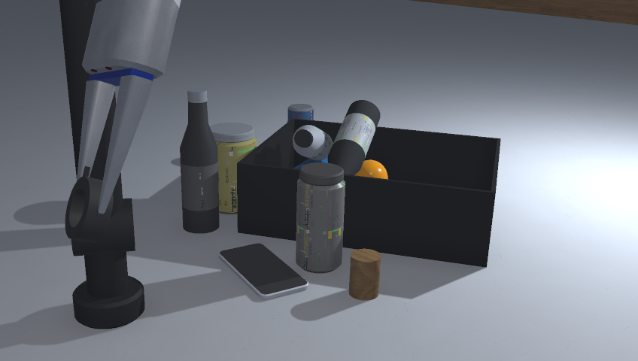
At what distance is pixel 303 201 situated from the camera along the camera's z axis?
3.260 ft

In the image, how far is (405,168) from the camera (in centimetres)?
135.4

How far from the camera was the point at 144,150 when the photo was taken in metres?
1.563

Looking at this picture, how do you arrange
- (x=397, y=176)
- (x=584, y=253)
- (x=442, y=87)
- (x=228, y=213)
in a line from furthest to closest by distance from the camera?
(x=442, y=87) → (x=397, y=176) → (x=228, y=213) → (x=584, y=253)

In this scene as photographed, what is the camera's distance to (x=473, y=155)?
51.63 inches

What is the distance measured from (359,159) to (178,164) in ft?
1.538

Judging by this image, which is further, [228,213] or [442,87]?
[442,87]

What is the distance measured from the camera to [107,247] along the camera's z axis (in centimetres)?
84.6

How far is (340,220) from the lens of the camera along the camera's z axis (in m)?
1.010

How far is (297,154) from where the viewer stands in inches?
55.28

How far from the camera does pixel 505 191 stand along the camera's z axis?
1.378m

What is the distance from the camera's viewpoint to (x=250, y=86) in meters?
2.223

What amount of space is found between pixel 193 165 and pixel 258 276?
224 mm

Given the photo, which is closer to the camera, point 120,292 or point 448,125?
point 120,292

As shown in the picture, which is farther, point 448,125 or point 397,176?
point 448,125

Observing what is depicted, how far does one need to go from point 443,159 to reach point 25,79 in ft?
4.888

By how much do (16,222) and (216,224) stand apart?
1.095 feet

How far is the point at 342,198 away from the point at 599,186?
67.9cm

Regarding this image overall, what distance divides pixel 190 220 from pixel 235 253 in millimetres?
123

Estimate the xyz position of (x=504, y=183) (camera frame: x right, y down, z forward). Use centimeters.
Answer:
(37.4, 0.7, 141.9)

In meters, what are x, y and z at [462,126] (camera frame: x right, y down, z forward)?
(0.372, -0.140, 1.830)

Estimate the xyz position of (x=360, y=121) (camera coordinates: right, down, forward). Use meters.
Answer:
(0.073, -0.103, 1.227)

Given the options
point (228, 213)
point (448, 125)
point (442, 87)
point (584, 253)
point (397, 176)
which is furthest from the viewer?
point (442, 87)
